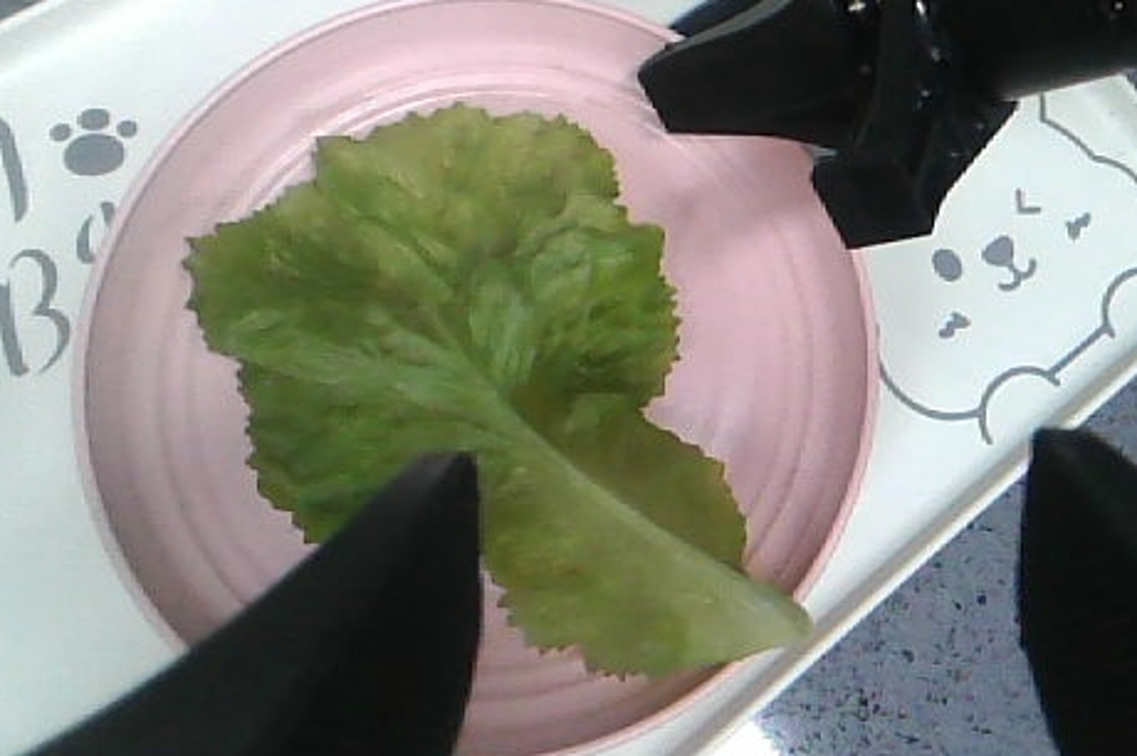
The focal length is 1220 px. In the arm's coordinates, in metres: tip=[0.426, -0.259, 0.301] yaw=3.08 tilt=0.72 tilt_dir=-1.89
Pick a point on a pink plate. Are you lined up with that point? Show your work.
Pink plate: pixel (777, 376)
Spot straight below the gripper: (555, 581)
Gap right in the image ≈ 0.063 m
Gap up in the image ≈ 0.058 m
Image right, in the arm's axes = (cos(yaw), sin(yaw)) = (cos(3.08), sin(3.08)) = (-0.998, 0.062)
Image up, in the arm's axes = (-sin(yaw), cos(yaw)) = (-0.062, -0.998)
Move = gap right · image right + gap up · image up = 0.063 · (-0.998, 0.062) + 0.058 · (-0.062, -0.998) = (-0.066, -0.054) m
Target = tip + move = (0.426, -0.259) + (-0.066, -0.054) = (0.360, -0.313) m
Distance to move = √((-0.066)² + (-0.054)²) = 0.085 m
Lined up (within 0.02 m)? 0.085 ≥ 0.02, so no
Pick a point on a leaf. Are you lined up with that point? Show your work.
Leaf: pixel (458, 292)
Spot straight below the gripper: (555, 581)
Gap right in the image ≈ -0.030 m
Gap up in the image ≈ 0.072 m
Image right, in the arm's axes = (cos(yaw), sin(yaw)) = (cos(3.08), sin(3.08)) = (-0.998, 0.062)
Image up, in the arm's axes = (-sin(yaw), cos(yaw)) = (-0.062, -0.998)
Move = gap right · image right + gap up · image up = -0.030 · (-0.998, 0.062) + 0.072 · (-0.062, -0.998) = (0.025, -0.074) m
Target = tip + move = (0.426, -0.259) + (0.025, -0.074) = (0.451, -0.333) m
Distance to move = √(0.025² + (-0.074)²) = 0.078 m
Lined up (within 0.02 m)? 0.078 ≥ 0.02, so no
